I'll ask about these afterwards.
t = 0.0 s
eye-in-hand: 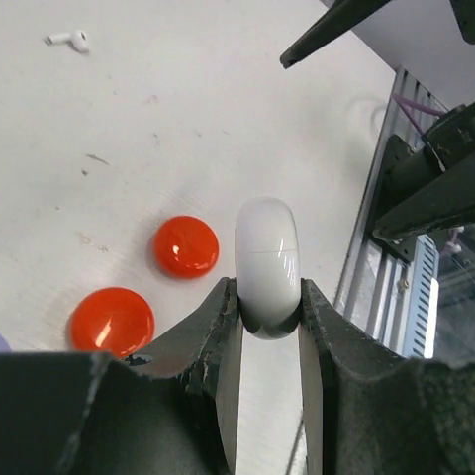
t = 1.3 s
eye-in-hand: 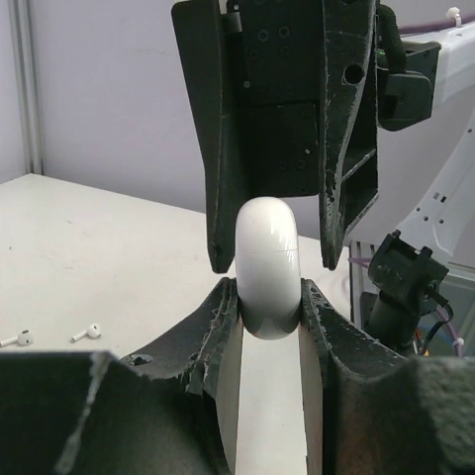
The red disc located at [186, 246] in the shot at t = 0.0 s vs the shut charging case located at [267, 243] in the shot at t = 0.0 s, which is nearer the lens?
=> the shut charging case
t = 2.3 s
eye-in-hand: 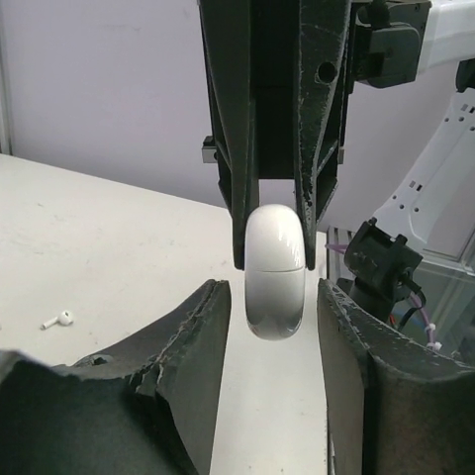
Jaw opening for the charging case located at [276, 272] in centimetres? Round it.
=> approximately 2 cm
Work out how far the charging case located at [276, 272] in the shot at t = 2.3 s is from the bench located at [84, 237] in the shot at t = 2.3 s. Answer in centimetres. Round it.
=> approximately 55 cm
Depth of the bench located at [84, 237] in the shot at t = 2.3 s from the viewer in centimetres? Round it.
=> approximately 59 cm
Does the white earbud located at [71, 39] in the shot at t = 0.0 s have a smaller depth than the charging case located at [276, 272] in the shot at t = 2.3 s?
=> no
